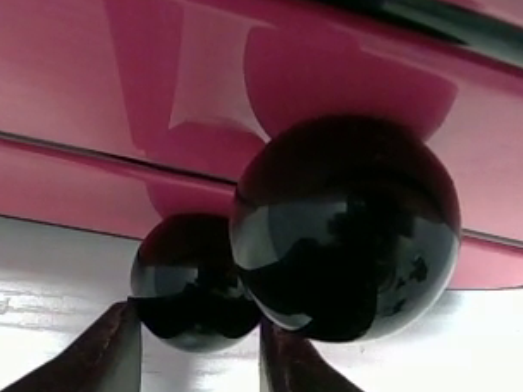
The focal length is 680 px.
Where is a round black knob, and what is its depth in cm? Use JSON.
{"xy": [346, 208], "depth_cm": 7.8}
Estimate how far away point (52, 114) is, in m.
0.092
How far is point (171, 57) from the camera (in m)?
0.074
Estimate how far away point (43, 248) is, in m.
0.171
